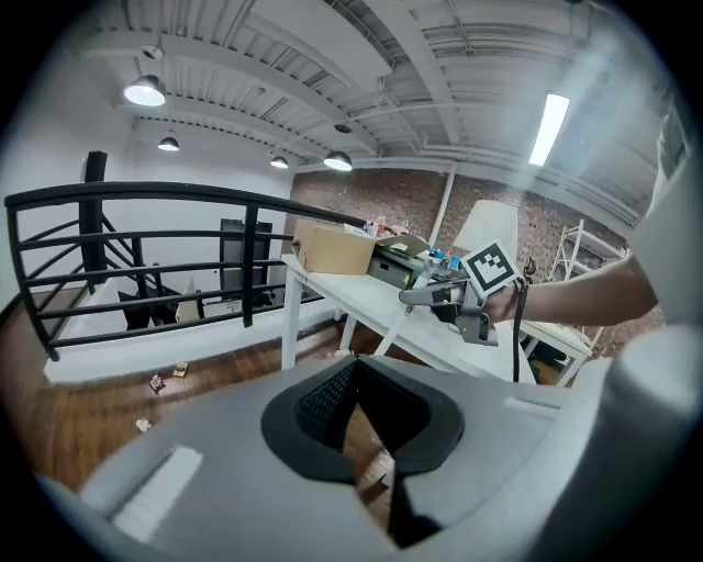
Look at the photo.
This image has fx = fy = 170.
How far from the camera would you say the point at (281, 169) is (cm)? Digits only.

512.7

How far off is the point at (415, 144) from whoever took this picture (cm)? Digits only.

256.9

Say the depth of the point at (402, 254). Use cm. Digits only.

63.9

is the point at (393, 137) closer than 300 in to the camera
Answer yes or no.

Yes

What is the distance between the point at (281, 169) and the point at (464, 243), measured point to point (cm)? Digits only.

667.7

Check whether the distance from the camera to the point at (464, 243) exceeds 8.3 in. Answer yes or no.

Yes

